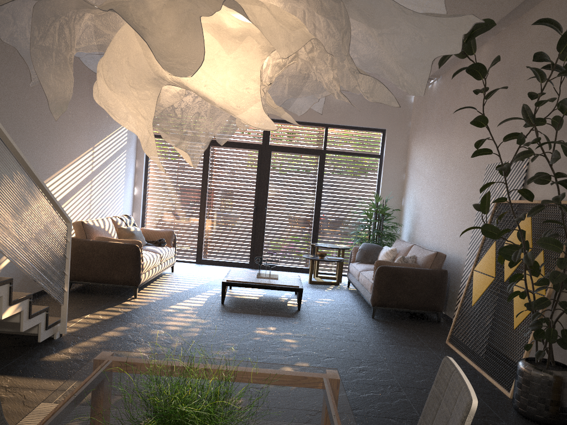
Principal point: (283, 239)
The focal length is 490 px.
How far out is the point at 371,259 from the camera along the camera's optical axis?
25.7 feet

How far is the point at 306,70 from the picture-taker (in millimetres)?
1278

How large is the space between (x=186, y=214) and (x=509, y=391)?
6.93 meters

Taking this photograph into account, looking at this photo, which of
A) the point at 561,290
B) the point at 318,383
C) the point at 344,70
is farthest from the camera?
the point at 561,290

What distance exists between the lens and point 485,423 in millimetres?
3377

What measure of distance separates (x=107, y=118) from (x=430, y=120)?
5.18 metres

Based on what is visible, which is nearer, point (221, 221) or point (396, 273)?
point (396, 273)

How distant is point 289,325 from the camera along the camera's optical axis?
18.1 ft

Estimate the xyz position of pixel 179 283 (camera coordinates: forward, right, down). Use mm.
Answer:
(7410, -1577, 668)

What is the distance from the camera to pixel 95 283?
6.17 m

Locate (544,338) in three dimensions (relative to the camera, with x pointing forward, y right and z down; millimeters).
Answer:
(3742, 1988, 760)

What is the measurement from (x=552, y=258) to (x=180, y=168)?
700cm

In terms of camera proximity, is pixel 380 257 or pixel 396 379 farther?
pixel 380 257

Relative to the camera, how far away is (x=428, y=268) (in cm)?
629

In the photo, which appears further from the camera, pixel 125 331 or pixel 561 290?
pixel 125 331

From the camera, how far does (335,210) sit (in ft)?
31.6

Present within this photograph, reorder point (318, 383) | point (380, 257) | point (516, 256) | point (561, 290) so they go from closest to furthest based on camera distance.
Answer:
point (318, 383) < point (561, 290) < point (516, 256) < point (380, 257)

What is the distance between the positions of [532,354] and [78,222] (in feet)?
17.3

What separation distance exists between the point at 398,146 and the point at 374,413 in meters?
6.85

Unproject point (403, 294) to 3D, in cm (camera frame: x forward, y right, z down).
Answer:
(617, 151, 69)

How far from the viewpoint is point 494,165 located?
5.50 metres

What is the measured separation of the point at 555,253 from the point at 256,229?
20.5 feet

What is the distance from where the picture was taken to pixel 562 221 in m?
3.45
